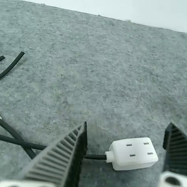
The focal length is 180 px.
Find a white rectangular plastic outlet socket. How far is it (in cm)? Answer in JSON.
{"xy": [132, 153], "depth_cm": 19.2}
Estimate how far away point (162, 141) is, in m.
0.236
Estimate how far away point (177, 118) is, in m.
0.272
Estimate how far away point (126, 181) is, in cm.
19.0
